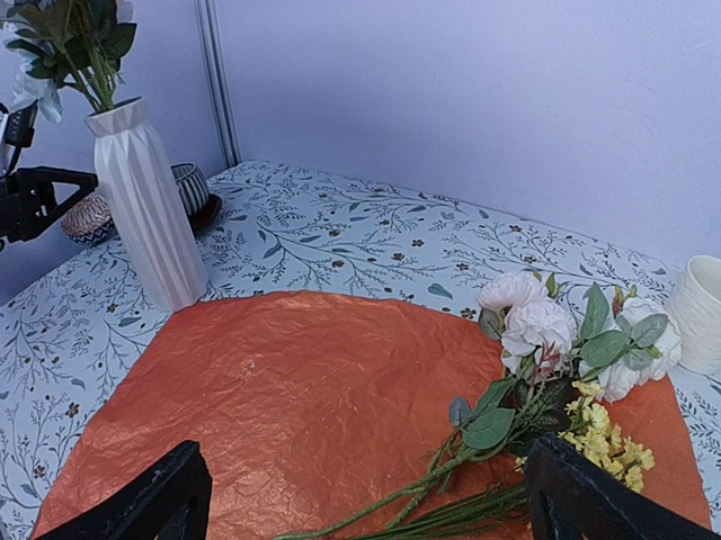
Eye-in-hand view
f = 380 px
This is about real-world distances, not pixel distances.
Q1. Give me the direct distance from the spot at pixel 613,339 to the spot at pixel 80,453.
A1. About 18.1 inches

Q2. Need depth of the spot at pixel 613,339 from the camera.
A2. About 9.7 inches

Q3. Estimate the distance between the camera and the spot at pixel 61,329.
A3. About 15.6 inches

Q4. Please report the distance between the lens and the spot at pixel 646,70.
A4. About 12.7 inches

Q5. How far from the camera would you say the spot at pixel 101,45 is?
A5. About 9.3 inches

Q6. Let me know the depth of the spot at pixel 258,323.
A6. About 14.1 inches

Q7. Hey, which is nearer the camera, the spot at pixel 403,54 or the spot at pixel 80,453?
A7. The spot at pixel 80,453

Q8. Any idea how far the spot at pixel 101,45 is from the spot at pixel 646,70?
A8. About 22.2 inches

